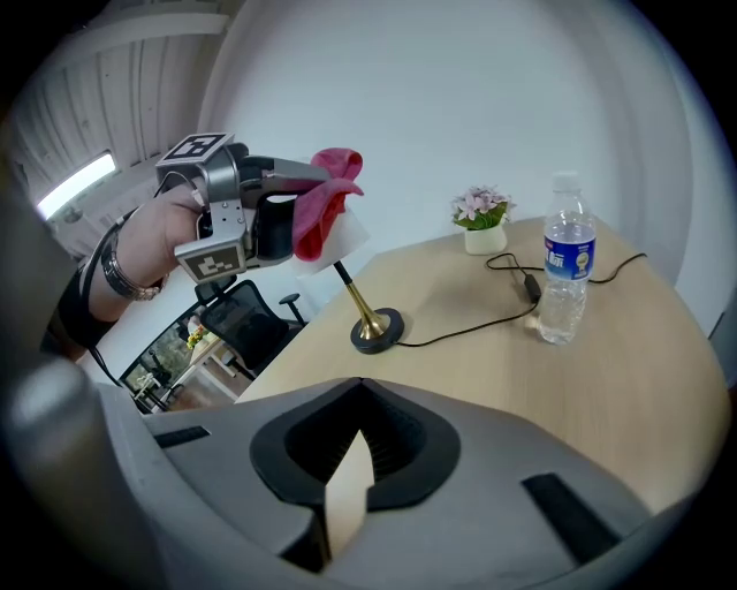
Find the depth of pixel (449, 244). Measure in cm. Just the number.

63.9

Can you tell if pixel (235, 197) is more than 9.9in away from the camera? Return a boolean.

false

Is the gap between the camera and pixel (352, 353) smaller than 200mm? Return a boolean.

false

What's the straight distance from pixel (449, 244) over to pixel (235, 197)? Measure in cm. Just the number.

69.6

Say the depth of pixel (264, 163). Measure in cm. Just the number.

13.8

